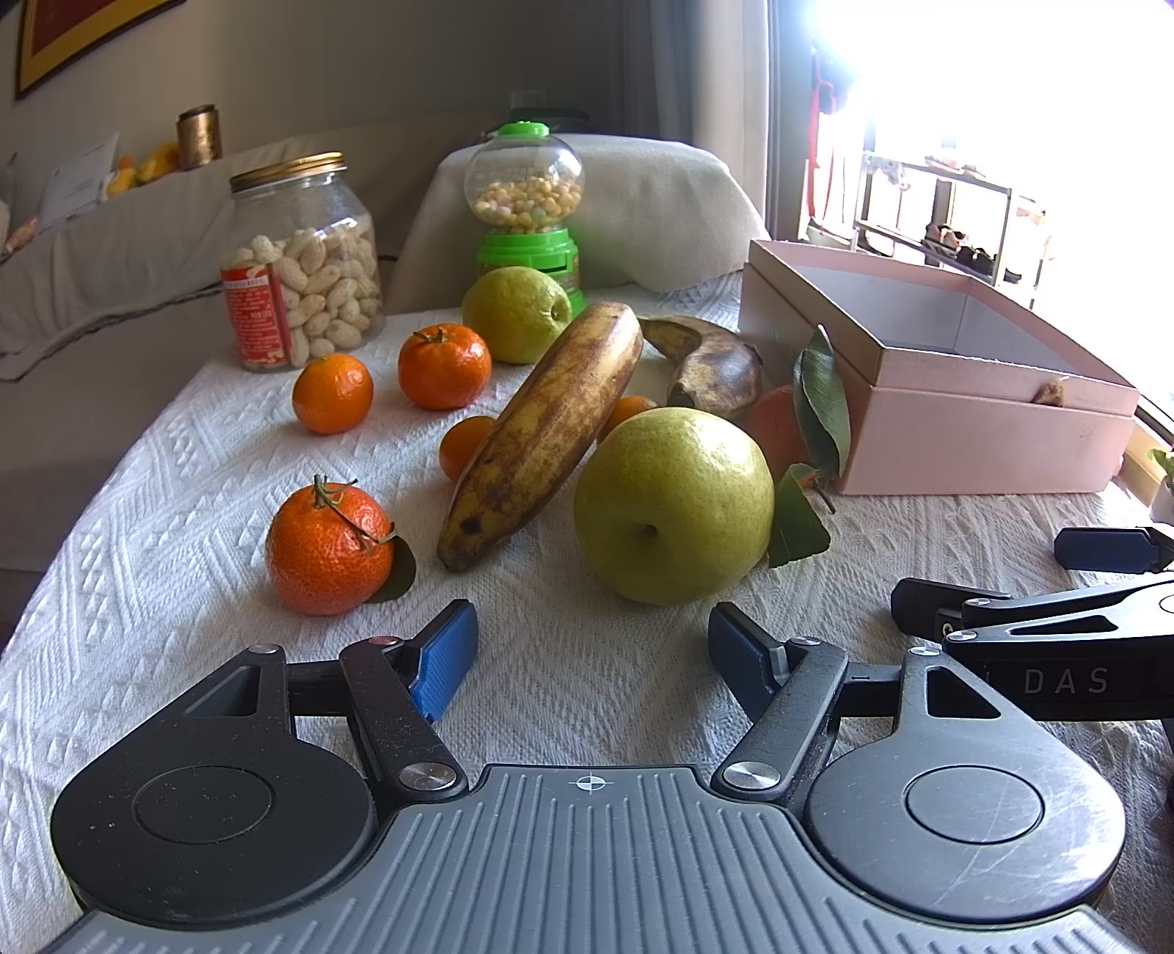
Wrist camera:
Grasp planning: width of the yellow-green fruit located at (674, 498)?

I'd estimate 5.7 cm.

Depth of the yellow-green fruit located at (674, 498) from the viewer?

13.9 cm from the camera.

Which of the box and the green candy dispenser is at the greater distance from the camera?

The green candy dispenser is the more distant one.

